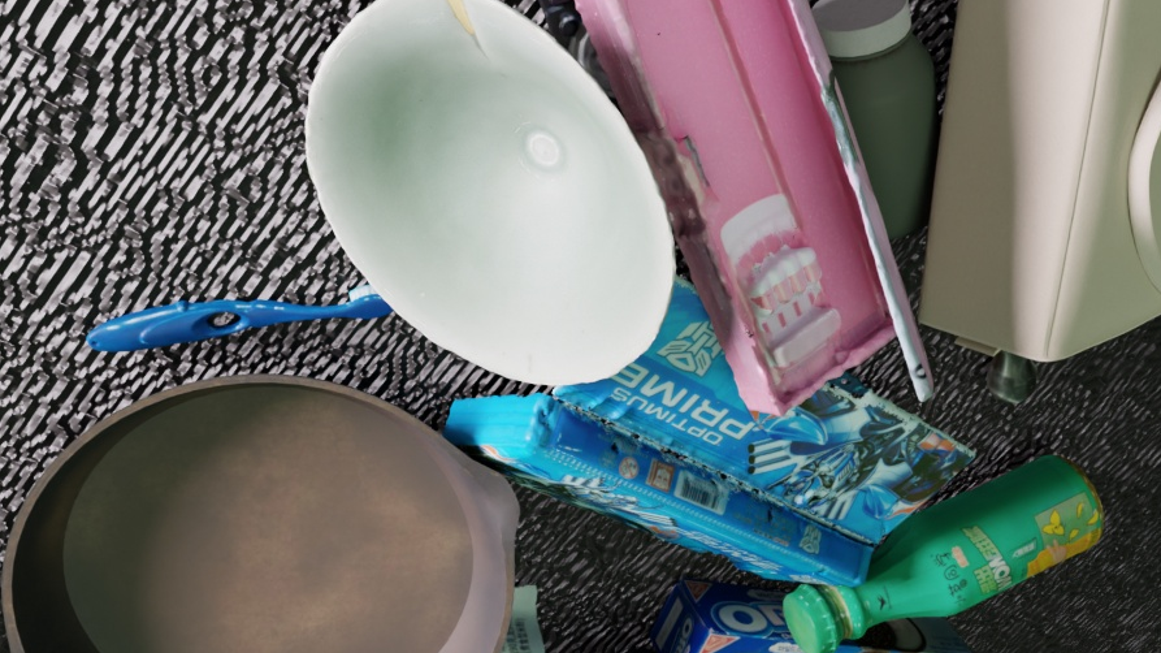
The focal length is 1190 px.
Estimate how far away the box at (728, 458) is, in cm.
62.5
